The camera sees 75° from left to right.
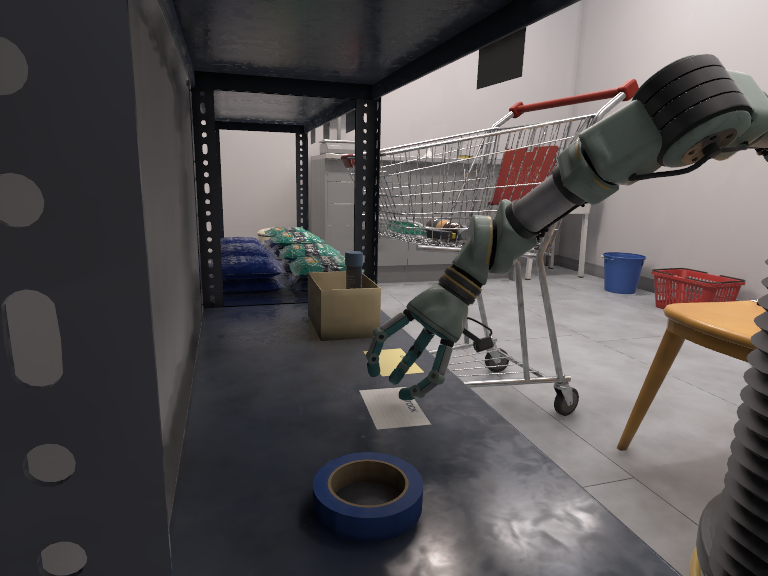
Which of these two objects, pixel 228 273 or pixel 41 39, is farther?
pixel 228 273

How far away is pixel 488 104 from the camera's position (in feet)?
13.702

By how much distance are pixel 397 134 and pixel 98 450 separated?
408.6cm

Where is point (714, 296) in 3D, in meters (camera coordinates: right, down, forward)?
(1.882, 0.048, 2.873)

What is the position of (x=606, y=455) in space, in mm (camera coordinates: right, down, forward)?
(646, 486, 1465)

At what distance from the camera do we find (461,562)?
1.453 ft

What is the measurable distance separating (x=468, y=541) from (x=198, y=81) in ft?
3.559

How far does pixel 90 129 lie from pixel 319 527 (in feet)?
1.499

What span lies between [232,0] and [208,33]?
18.7 cm

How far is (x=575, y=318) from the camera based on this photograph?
2913 mm

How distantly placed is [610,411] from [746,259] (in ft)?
6.351

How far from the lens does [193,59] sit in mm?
1014

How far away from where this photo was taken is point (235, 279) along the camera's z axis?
4.564 ft

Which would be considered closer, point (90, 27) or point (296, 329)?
point (90, 27)

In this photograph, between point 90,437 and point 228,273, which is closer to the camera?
point 90,437

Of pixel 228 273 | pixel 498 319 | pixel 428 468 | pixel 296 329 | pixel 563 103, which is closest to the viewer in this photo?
pixel 428 468

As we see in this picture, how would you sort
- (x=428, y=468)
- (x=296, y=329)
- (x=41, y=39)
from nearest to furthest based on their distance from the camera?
(x=41, y=39) < (x=428, y=468) < (x=296, y=329)

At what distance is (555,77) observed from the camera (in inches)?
169.31

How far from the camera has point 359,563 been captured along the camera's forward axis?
439 millimetres

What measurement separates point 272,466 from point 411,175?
3107 mm

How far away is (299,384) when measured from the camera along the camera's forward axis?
31.85 inches

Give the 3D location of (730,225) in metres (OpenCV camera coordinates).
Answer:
(2.110, -0.381, 3.072)

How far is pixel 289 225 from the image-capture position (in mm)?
3912
